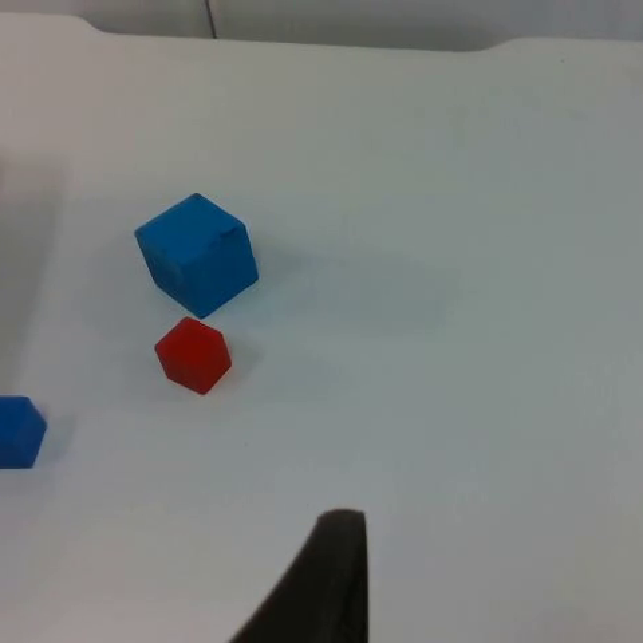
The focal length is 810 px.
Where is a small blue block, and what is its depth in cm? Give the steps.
Location: (8, 432)
Edges: (11, 395), (11, 468)
Apparent size = 468 - 395 = 73 px
Real size ≈ 4.0 cm
Depth = focal length * real size / apparent size = 810 * 4.0 / 73 = 44.4 cm
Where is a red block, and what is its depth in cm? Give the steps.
Location: (192, 354)
Edges: (170, 331), (219, 380)
Apparent size = sqrt((219 - 170)^2 + (380 - 331)^2) = 69 px
Real size ≈ 4.1 cm
Depth = focal length * real size / apparent size = 810 * 4.1 / 69 = 48.1 cm
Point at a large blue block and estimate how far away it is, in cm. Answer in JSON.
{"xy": [198, 253], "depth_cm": 48.9}
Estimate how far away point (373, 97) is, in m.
0.68
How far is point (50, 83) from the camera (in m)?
0.70
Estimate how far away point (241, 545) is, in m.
0.42
